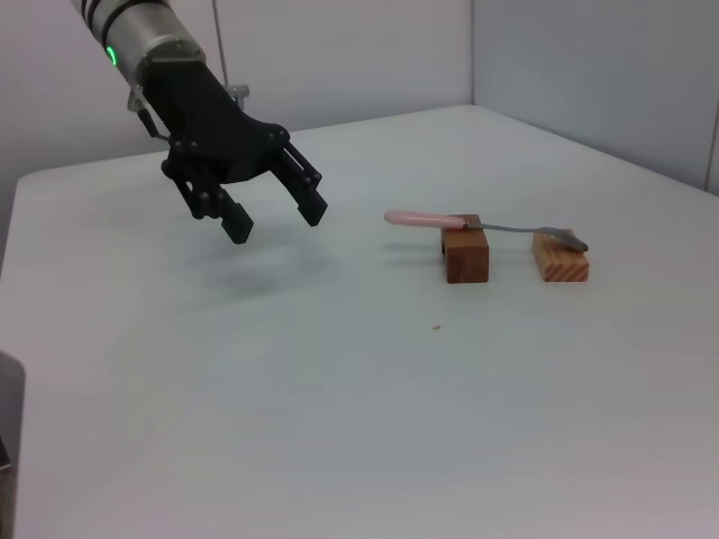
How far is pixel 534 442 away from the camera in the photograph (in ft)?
1.122

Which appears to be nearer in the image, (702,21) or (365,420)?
(365,420)

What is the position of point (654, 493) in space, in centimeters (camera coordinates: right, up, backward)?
(12.9, -10.0, -30.9)

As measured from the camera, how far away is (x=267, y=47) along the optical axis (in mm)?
885

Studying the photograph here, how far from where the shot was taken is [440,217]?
0.511 meters

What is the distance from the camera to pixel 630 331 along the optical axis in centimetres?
42.8

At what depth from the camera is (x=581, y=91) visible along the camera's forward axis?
76.4 cm

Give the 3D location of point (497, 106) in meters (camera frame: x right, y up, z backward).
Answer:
(0.177, 0.224, -0.929)

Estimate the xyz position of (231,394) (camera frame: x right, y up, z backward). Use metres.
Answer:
(-0.077, -0.071, -0.390)

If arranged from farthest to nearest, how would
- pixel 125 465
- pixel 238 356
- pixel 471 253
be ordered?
pixel 471 253 → pixel 238 356 → pixel 125 465

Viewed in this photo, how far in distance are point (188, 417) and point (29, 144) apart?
1.970 feet

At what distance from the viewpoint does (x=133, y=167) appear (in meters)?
0.786

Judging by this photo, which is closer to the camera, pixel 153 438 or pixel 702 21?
pixel 153 438

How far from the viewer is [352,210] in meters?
0.635

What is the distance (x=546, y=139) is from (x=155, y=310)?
51.4 centimetres

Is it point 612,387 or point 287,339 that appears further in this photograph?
point 287,339

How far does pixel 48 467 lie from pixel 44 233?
337 millimetres

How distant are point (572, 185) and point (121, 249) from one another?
1.379 feet

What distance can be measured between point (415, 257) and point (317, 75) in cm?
46.4

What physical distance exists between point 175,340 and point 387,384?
5.83 inches

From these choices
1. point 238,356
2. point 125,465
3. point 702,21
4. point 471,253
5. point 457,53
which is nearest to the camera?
point 125,465

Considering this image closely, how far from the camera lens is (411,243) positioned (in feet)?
1.849

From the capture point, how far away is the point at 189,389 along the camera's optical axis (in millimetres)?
398
